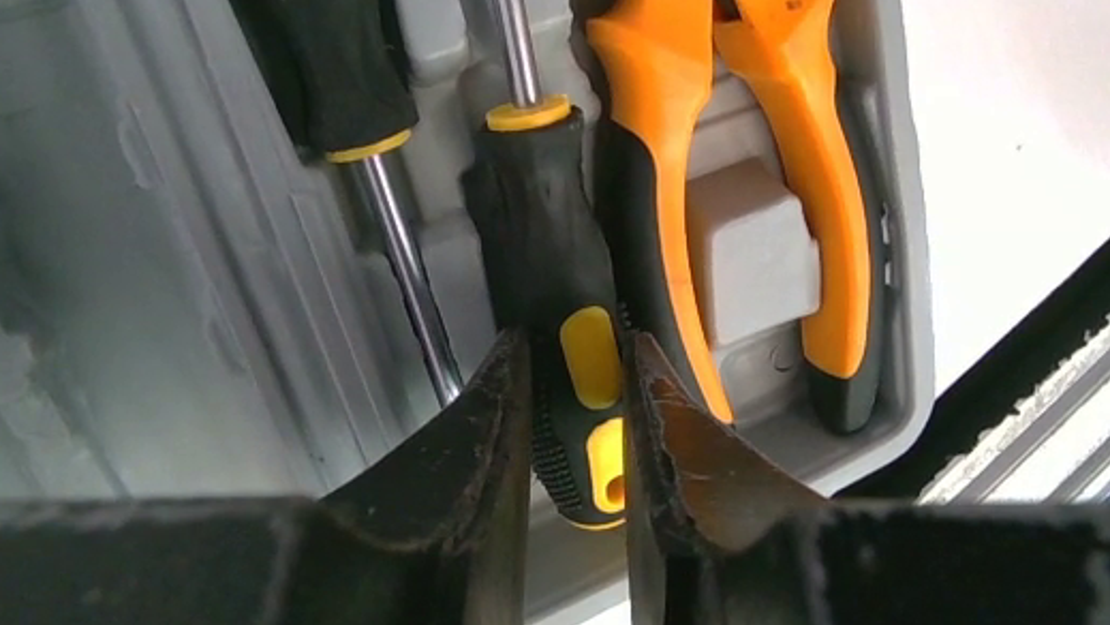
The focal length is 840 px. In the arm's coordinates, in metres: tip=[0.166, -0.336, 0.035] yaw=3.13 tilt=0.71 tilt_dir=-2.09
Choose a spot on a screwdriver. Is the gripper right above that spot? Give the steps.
Screwdriver: at (548, 264)
Where the gripper would land: (577, 353)
Offset right in the image ≈ -0.007 m
Offset up in the image ≈ 0.019 m
Image right, in the arm's axes = (cos(yaw), sin(yaw)) = (cos(3.13), sin(3.13)) = (-1.000, 0.012)
Image up, in the arm's axes = (-sin(yaw), cos(yaw)) = (-0.012, -1.000)
Move = offset right × image right + offset up × image up = -0.007 × (-1.000, 0.012) + 0.019 × (-0.012, -1.000) = (0.007, -0.019) m
Goal = tip + move = (0.166, -0.336) + (0.007, -0.019) = (0.173, -0.355) m
Length of the move = √(0.007² + (-0.019)²) = 0.02025 m
Lined up (within 0.02 m)? 0.02025 ≥ 0.02, so no
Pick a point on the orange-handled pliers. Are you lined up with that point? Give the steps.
Orange-handled pliers: at (766, 22)
Where the gripper would land: (577, 353)
Offset right in the image ≈ 0.036 m
Offset up in the image ≈ 0.056 m
Image right, in the arm's axes = (cos(yaw), sin(yaw)) = (cos(3.13), sin(3.13)) = (-1.000, 0.012)
Image up, in the arm's axes = (-sin(yaw), cos(yaw)) = (-0.012, -1.000)
Move = offset right × image right + offset up × image up = 0.036 × (-1.000, 0.012) + 0.056 × (-0.012, -1.000) = (-0.037, -0.056) m
Goal = tip + move = (0.166, -0.336) + (-0.037, -0.056) = (0.129, -0.392) m
Length of the move = √((-0.037)² + (-0.056)²) = 0.067 m
Lined up (within 0.02 m)? 0.067 ≥ 0.02, so no
